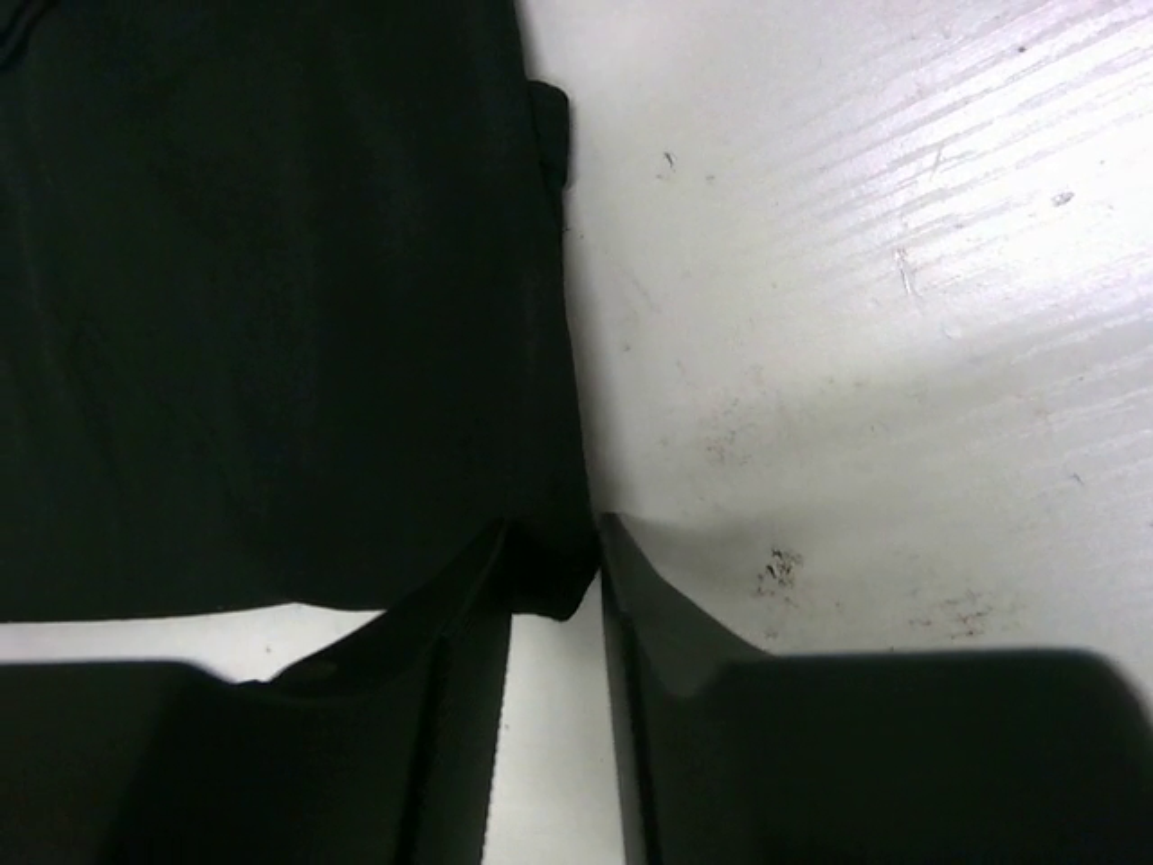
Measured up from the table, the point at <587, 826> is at 0 mm.
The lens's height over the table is 129 mm.
